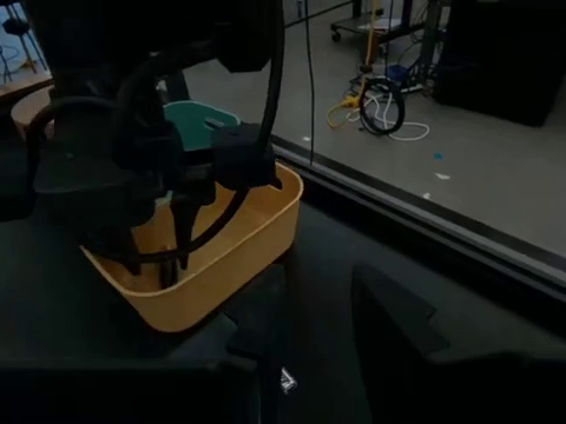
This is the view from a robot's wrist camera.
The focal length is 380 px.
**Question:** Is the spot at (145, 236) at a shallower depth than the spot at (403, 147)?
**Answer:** yes

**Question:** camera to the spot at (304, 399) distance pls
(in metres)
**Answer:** 0.232 metres

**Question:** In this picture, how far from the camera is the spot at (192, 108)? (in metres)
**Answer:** 0.419 metres

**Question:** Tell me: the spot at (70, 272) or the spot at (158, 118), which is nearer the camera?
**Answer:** the spot at (158, 118)

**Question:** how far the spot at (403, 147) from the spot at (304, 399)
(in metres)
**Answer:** 1.857 metres

